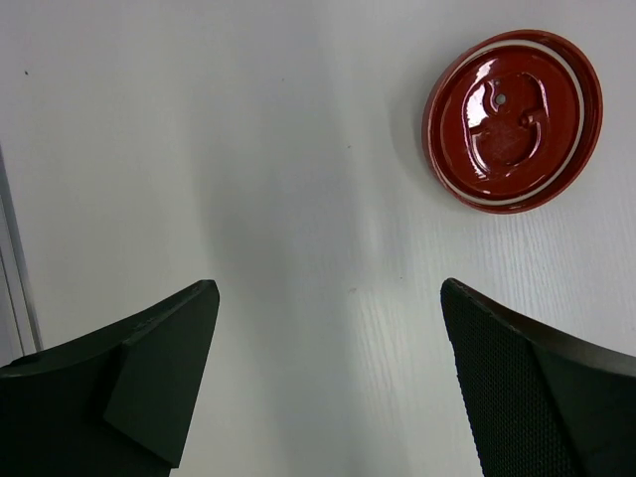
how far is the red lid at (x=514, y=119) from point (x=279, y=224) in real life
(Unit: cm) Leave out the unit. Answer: 18.1
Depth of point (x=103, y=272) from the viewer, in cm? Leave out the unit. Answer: 30.1
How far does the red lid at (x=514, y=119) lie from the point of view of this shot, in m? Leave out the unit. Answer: 0.264
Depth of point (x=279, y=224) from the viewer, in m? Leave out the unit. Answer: 0.294
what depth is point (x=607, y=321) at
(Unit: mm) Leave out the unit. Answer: 287
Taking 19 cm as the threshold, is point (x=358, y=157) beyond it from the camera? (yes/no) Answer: Yes
